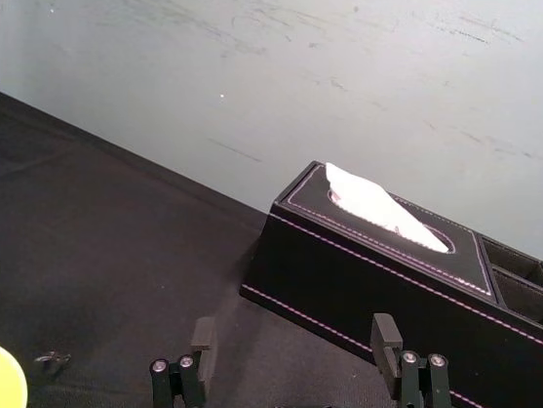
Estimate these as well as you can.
[request] For point (446, 83) and point (411, 225), which is farther from the camera? Tell me briefly.
[reply] Between point (446, 83) and point (411, 225), the more distant from the lens is point (446, 83).
[request] Depth reading at point (171, 266) in centimetres? A rough figure will do. Tell me briefly.
[reply] The camera sees point (171, 266) at a depth of 33 cm.
[request] Of point (326, 276) and point (128, 103), which has the smaller depth? Tell me briefly.
[reply] Of point (326, 276) and point (128, 103), nearest the camera position is point (326, 276).
[request] Does point (19, 331) lie beyond 30 cm of the camera? True or false?
[reply] false
[request] distance camera point (463, 82)
Give it in centimetres. A rough figure will do. Tell me briefly.
[reply] The camera is separated from point (463, 82) by 57 cm.
[request] What's the distance between point (463, 82) and point (411, 225) in centimetres? A rough figure will do. Tell me briefly.
[reply] The segment joining point (463, 82) and point (411, 225) has a length of 37 cm.
